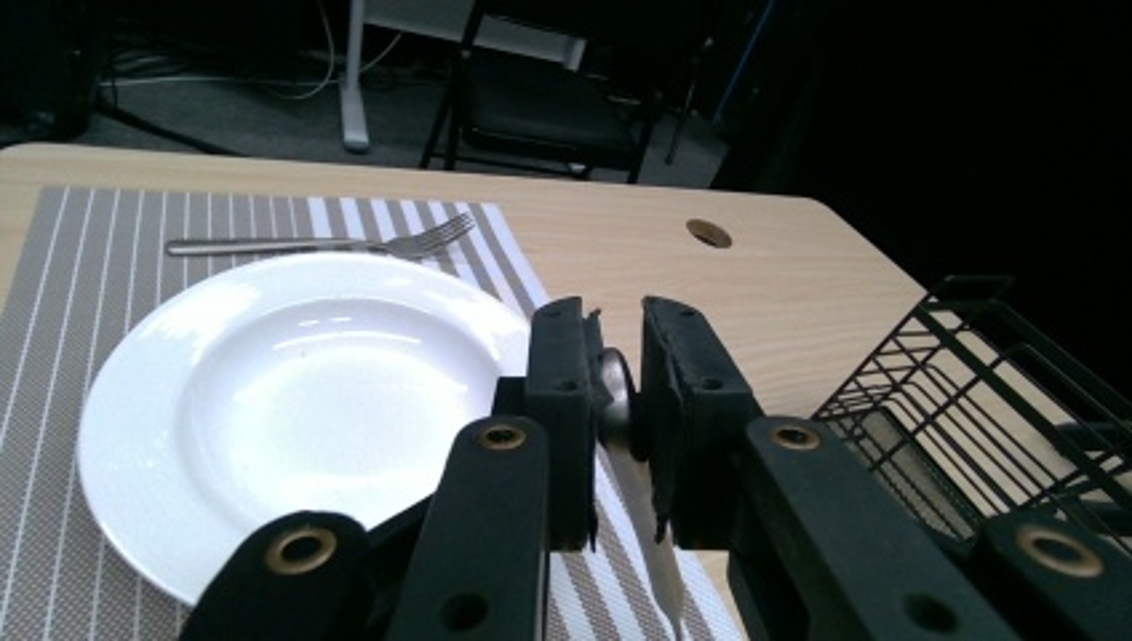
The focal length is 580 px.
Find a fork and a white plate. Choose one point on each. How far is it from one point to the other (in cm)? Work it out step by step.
Fork: at (417, 247), depth ≈ 41.8 cm
White plate: at (289, 393), depth ≈ 29.5 cm
Gap in the image plane ≈ 9.7 cm
Depth gap = 41.8 - 29.5 = 12.3 cm
Distance = √(gap in the image plane² + depth gap²) = √(9.7² + 12.3²) = 15.7 cm
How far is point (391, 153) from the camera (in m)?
1.778
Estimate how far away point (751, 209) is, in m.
0.660
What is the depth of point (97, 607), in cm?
21.0
